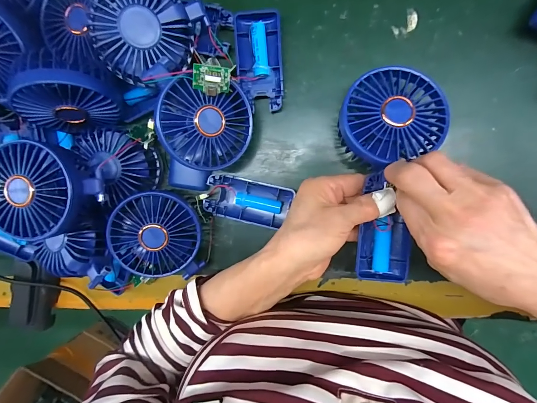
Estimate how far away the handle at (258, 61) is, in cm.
28.6
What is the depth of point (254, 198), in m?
0.296
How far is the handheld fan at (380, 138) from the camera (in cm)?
24.4
